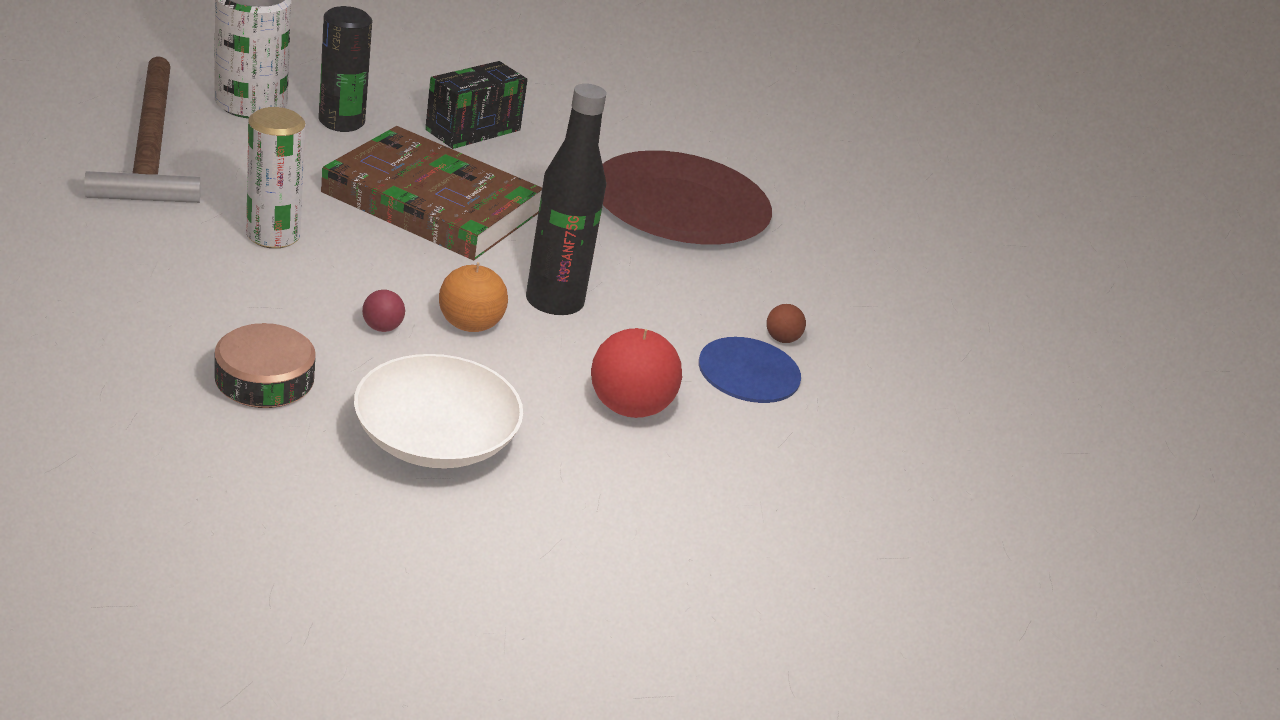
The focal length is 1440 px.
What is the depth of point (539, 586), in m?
1.129
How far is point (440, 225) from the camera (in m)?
1.488
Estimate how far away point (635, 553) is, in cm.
117.8
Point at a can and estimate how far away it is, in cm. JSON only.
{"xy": [344, 68], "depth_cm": 160.9}
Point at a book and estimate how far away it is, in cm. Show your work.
Pixel: (432, 191)
Opposite edges: (345, 154), (517, 228)
Span in pixels = √((517 − 345)² + (228 − 154)²) = 187 px
Real span ≈ 20.3 cm
Depth = focal length × real span ÷ span in pixels = 1440 × 20.3 ÷ 187 = 156.3 cm
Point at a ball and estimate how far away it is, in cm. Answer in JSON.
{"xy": [383, 310], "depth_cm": 133.6}
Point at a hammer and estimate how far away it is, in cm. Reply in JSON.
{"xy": [147, 154], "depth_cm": 149.7}
